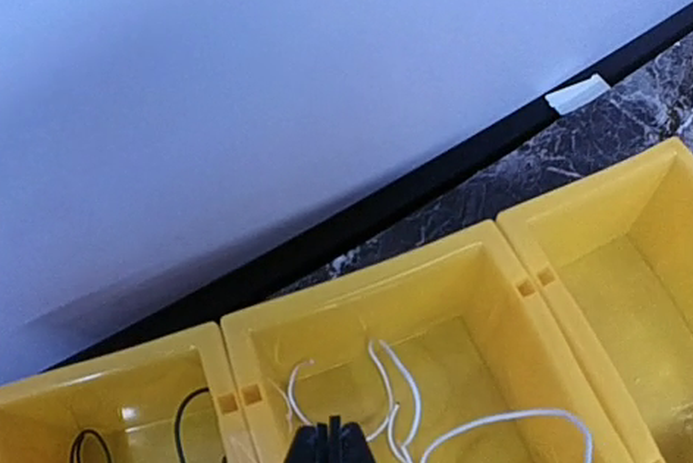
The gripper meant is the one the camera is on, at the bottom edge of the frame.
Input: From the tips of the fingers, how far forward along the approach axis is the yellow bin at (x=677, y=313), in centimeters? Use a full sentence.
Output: Projected onto the approach axis, the distance from the fingertips to the yellow bin at (x=677, y=313) comes to 12 centimeters.
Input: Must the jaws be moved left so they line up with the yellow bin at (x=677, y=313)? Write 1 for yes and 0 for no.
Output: 0
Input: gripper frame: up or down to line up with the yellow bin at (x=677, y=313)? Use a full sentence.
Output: To aim directly at the yellow bin at (x=677, y=313), the end effector must shift, in its own frame, down.
